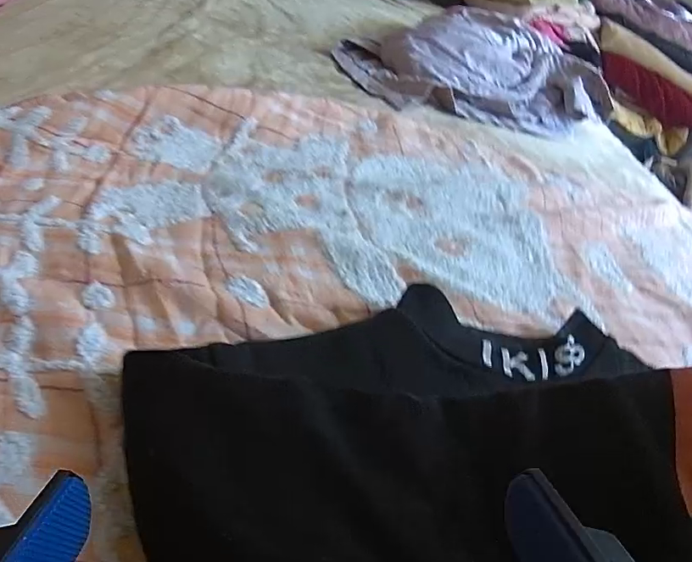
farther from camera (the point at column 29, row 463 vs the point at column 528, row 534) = point at column 29, row 463
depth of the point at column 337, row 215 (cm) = 36.5
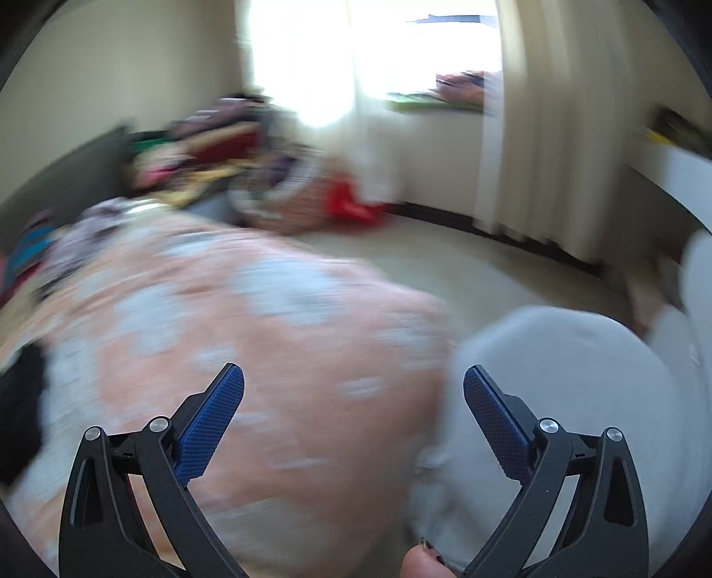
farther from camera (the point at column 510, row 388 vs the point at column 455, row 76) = point at column 455, row 76
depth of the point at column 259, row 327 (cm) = 23.4
